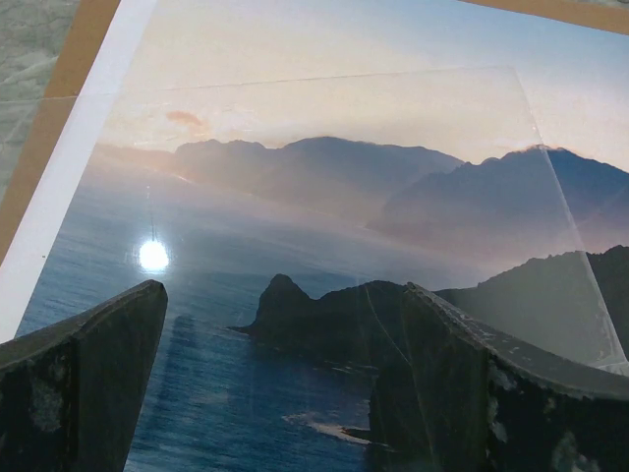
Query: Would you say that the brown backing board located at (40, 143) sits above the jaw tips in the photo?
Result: yes
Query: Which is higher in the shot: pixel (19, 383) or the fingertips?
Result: the fingertips
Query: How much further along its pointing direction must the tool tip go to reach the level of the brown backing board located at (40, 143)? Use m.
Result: 0.074 m
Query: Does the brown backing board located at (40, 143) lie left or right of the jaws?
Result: left
